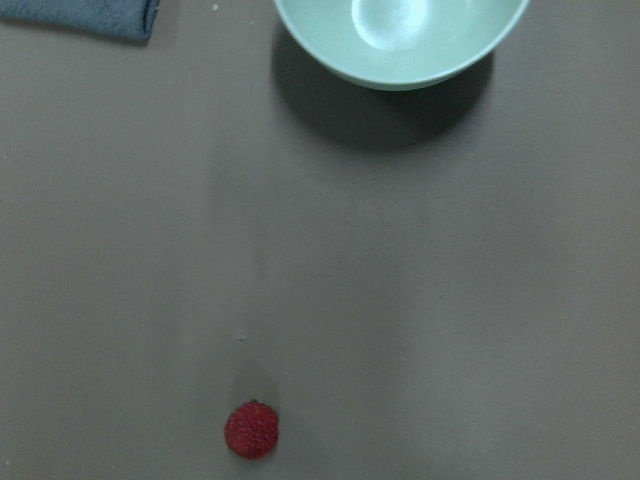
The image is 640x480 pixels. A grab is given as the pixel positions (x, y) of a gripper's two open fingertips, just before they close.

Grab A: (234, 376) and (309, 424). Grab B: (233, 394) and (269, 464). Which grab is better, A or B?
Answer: B

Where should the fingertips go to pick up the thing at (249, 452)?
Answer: [[218, 402], [291, 453]]

